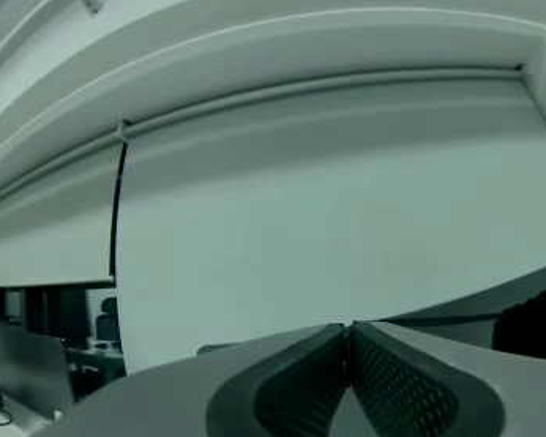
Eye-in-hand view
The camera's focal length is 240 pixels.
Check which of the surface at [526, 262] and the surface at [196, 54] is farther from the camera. The surface at [196, 54]
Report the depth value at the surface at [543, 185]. 46.7 centimetres
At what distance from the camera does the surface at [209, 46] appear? 68.7 centimetres
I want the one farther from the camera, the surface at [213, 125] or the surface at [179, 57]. The surface at [213, 125]
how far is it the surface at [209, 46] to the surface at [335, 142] 51.9 centimetres
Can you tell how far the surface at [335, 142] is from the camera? 70.8 centimetres
